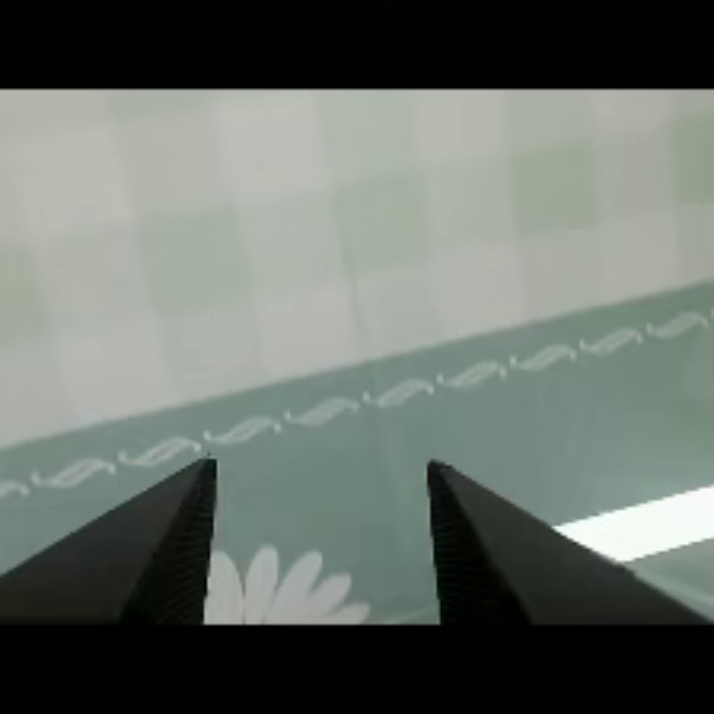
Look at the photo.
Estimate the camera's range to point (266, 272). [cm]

31.1 cm.

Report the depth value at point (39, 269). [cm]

29.0 cm.

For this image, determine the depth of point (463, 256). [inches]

13.0 in.

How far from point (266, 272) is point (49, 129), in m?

0.096 m.

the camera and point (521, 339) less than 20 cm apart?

No.

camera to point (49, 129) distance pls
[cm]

28.0 cm.

